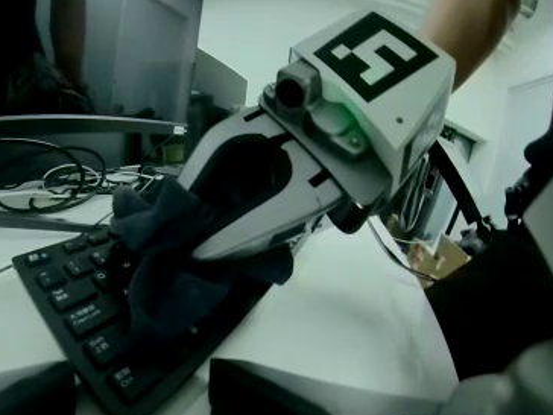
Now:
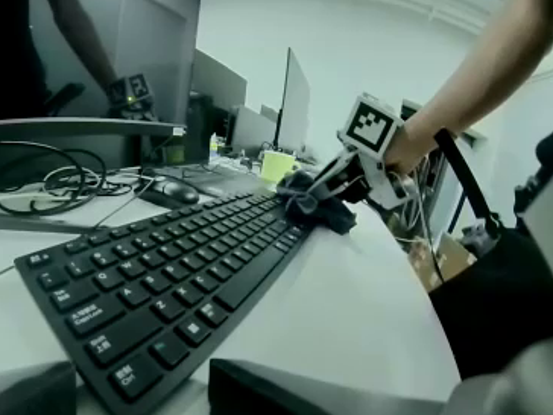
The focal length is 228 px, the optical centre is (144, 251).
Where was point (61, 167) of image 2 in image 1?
[61, 165]
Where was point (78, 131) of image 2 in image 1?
[78, 128]
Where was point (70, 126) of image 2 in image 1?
[70, 124]
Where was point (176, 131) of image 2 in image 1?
[177, 130]
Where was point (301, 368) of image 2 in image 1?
[301, 370]
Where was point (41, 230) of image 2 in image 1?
[40, 228]
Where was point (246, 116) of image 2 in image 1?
hidden
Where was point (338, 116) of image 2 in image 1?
hidden
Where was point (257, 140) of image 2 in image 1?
hidden
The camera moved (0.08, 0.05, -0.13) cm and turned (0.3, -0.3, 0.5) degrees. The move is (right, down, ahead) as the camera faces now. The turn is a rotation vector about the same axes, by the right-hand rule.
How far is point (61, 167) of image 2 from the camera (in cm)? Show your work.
Match in image 1: (61, 165)
Lens distortion: small
With the camera's turn undone = (61, 165) rotated by (-0.3, 0.3, -0.5) degrees = (62, 167)
Disparity in x = 62 - 61 = 1 px, too small to triangulate
Estimated depth ≈ 39.5 cm
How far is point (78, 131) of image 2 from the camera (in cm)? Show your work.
Match in image 1: (78, 128)
Lens distortion: too large to triangulate
Estimated depth ≈ 20.5 cm
